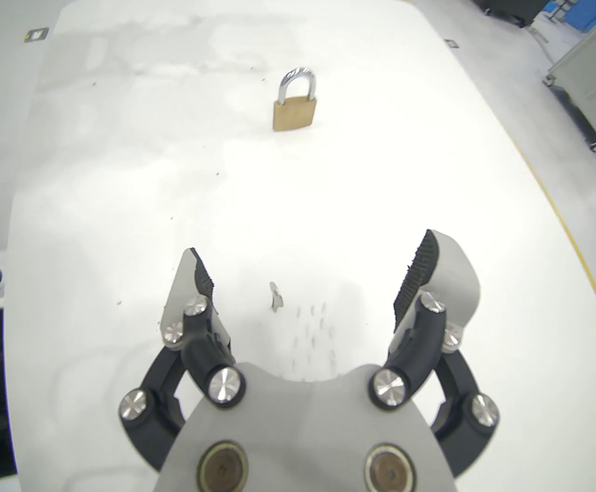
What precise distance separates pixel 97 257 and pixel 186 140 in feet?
0.440

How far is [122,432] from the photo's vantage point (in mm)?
132

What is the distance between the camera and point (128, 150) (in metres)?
0.208

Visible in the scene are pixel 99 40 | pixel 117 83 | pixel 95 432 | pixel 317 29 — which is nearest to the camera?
pixel 95 432

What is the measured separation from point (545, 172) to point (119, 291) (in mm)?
2251

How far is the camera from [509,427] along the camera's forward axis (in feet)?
0.565

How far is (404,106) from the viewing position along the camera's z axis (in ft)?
0.970

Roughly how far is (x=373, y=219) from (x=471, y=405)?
17.6 cm

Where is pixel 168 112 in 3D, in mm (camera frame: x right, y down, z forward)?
(-141, -129, 231)

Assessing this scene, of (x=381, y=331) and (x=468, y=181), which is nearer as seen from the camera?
(x=381, y=331)

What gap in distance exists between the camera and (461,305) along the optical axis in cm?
8.1

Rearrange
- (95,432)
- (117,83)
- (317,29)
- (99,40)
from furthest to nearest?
(317,29) → (99,40) → (117,83) → (95,432)

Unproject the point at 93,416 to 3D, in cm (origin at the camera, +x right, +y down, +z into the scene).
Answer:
(-14.0, 12.4, 13.2)

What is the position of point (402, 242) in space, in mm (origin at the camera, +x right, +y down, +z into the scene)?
(102, 9, 219)

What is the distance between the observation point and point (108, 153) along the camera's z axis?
0.204 metres

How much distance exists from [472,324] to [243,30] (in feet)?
1.491

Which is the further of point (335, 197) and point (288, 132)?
point (288, 132)

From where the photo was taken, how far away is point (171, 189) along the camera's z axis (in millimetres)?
200

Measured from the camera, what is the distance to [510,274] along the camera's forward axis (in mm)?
229

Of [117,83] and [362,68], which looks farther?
[362,68]

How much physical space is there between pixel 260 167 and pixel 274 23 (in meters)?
0.260

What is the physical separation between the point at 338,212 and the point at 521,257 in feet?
0.717

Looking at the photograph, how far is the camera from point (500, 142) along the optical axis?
12.19 inches
